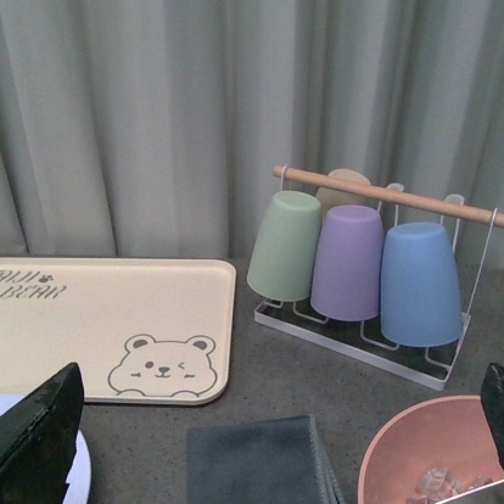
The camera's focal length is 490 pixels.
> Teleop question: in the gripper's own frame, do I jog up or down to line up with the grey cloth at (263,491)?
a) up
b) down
b) down
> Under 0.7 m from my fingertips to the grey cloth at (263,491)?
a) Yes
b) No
a) Yes
